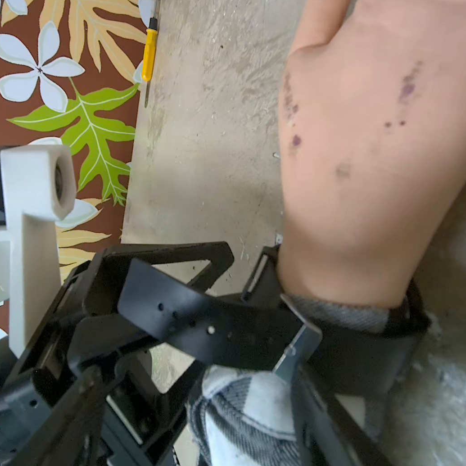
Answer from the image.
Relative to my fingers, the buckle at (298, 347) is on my right.
